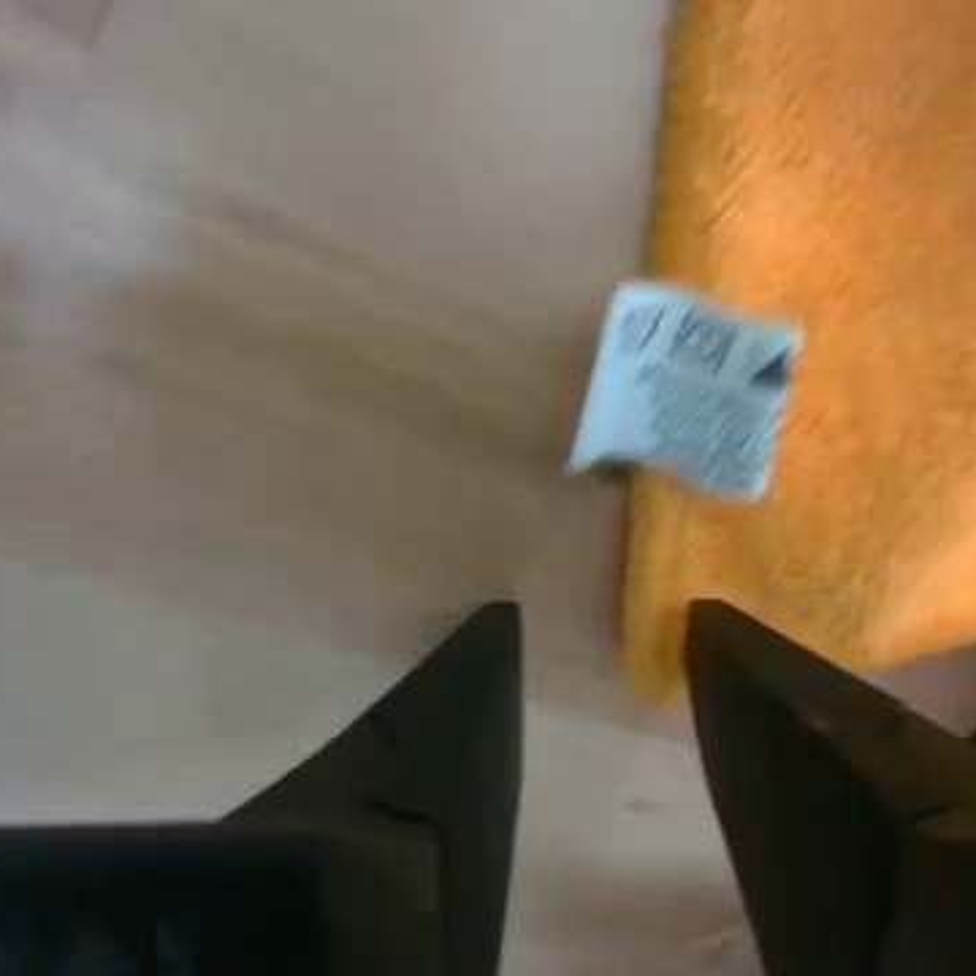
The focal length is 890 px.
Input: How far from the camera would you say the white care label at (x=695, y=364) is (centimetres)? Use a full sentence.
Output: From where the picture was taken, the white care label at (x=695, y=364) is about 8.8 centimetres away.
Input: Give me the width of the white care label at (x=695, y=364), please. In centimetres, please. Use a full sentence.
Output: The white care label at (x=695, y=364) is roughly 2.0 centimetres across.
